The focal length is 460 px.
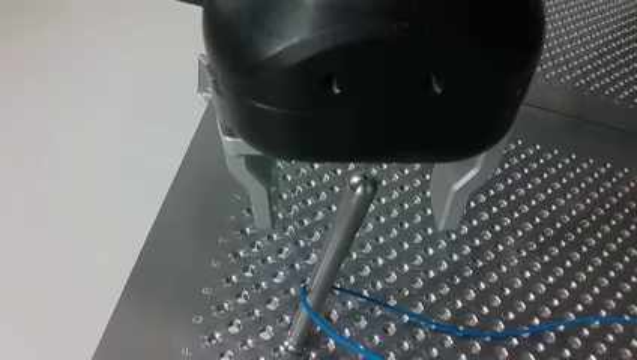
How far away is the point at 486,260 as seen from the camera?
36.2cm

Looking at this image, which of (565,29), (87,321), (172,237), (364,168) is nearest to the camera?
(87,321)

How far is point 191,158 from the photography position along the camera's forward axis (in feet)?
1.185

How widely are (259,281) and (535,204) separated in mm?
262

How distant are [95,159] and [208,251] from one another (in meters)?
0.117

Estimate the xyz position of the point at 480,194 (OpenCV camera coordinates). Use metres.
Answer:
(0.139, 0.000, 0.407)

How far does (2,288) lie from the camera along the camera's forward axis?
270 mm

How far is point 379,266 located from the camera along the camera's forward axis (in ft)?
1.106

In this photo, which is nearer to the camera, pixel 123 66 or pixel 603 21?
pixel 123 66

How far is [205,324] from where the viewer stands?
282 mm

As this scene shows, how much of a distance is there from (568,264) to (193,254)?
0.987 feet

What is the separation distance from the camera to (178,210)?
0.329m

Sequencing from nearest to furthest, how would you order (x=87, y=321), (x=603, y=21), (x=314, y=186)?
(x=87, y=321) < (x=314, y=186) < (x=603, y=21)

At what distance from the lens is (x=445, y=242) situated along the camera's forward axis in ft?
1.196

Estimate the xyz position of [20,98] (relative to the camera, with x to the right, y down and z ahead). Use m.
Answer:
(-0.243, -0.077, 0.367)

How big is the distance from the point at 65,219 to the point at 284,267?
5.91 inches

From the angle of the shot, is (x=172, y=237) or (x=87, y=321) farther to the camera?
(x=172, y=237)

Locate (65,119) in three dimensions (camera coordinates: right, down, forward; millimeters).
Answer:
(-205, -60, 364)

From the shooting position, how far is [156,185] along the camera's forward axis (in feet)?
1.116

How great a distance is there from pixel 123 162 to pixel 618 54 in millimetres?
660

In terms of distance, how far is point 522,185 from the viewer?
16.77 inches

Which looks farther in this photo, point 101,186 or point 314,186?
point 314,186

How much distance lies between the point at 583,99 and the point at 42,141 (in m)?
0.562
